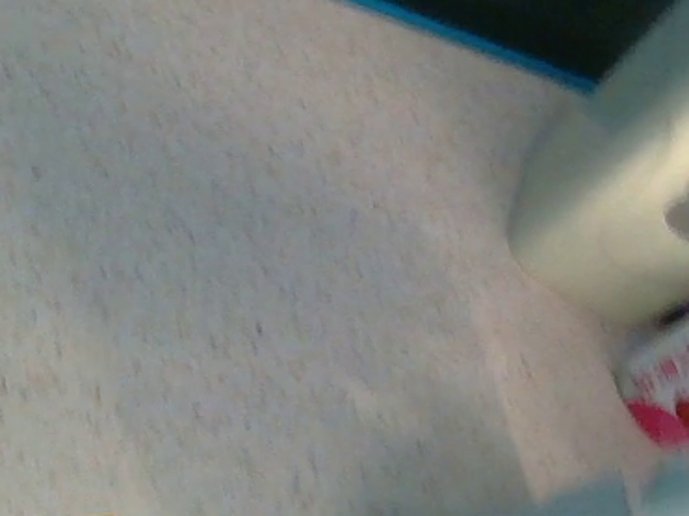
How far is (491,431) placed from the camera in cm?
41.1

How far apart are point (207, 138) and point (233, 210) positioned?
4.9 centimetres

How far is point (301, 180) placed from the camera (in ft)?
1.452

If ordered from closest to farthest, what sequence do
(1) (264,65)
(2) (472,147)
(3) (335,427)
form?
(3) (335,427)
(1) (264,65)
(2) (472,147)

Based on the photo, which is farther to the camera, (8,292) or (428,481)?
(428,481)

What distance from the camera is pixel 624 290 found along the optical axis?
1.502ft

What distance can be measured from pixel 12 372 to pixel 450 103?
1.130 ft

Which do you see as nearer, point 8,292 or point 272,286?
point 8,292

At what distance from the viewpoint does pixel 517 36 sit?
0.599 m

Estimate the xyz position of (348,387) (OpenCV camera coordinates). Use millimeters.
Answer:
(2, 70, 390)

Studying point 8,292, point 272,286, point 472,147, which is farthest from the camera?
point 472,147

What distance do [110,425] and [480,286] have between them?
0.239 metres

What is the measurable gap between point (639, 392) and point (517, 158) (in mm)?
189

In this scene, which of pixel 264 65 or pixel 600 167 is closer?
pixel 600 167

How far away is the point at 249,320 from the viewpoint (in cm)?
38.6

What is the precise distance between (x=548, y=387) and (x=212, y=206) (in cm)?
23.1

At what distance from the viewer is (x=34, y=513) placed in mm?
305

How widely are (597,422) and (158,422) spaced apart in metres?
0.269

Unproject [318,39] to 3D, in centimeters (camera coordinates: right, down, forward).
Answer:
(-1.7, -14.9, 50.5)

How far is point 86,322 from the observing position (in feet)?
1.154

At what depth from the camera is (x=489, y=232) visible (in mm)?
485

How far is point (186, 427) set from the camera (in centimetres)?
34.6

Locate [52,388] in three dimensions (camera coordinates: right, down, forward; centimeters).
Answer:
(-13.3, 6.0, 33.2)
